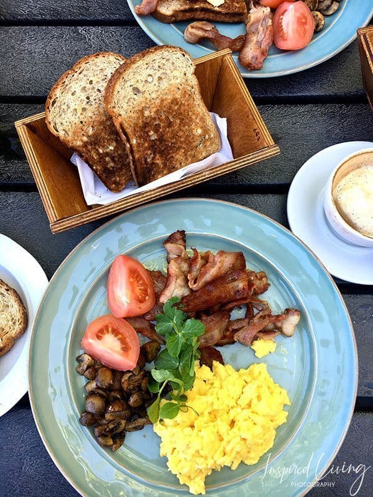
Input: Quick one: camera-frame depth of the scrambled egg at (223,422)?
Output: 53.9 cm.
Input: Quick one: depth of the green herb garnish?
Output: 55.0 cm.
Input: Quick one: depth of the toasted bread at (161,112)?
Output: 58.7 cm.
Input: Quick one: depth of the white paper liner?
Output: 60.6 cm.
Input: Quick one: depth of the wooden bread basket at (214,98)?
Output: 61.4 cm.
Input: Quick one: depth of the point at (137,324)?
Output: 58.3 cm.
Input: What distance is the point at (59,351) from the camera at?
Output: 57.0 cm.
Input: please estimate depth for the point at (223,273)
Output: 58.1 cm.
